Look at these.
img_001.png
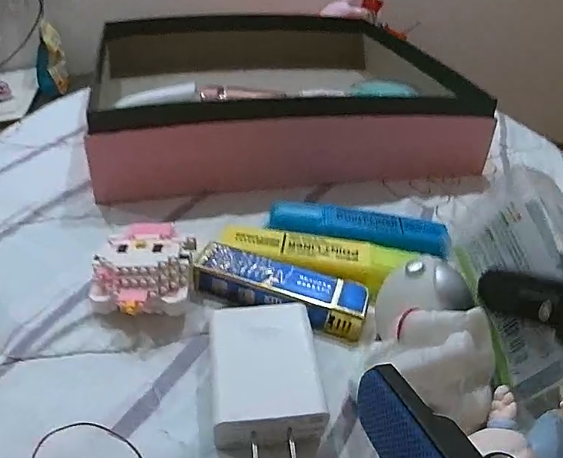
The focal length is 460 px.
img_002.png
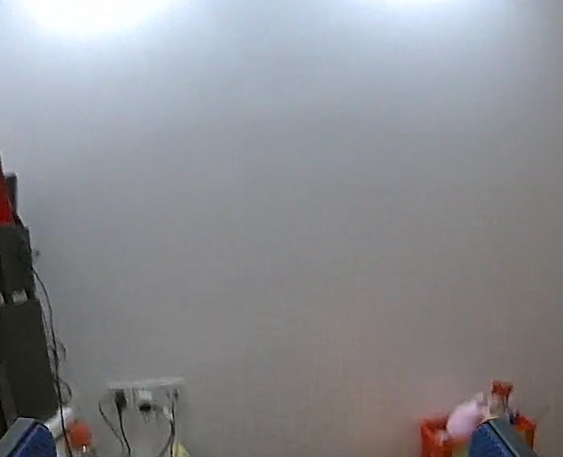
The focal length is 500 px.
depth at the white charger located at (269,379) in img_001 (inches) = 6.0
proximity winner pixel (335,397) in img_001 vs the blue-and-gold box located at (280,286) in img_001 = pixel (335,397) in img_001
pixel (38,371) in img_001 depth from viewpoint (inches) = 6.2
